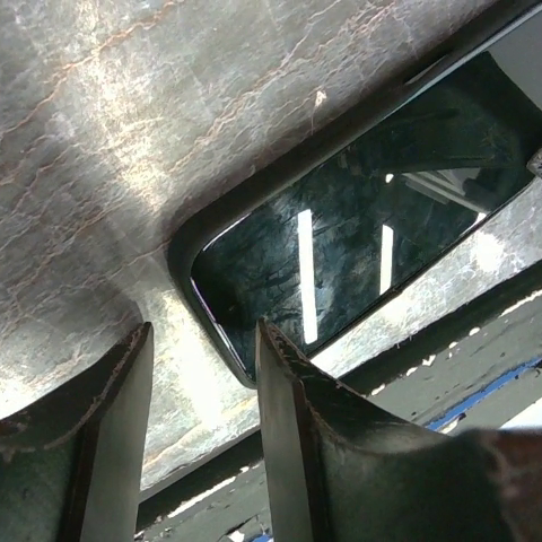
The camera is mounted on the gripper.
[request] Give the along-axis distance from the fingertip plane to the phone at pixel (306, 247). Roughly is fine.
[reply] Approx. 0.02 metres
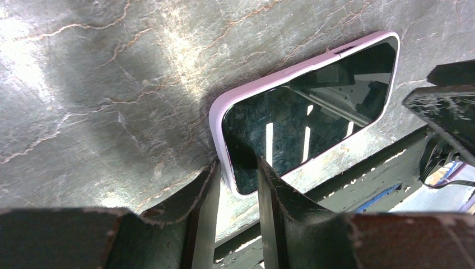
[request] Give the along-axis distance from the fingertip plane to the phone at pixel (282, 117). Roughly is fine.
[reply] Approx. 0.02 metres
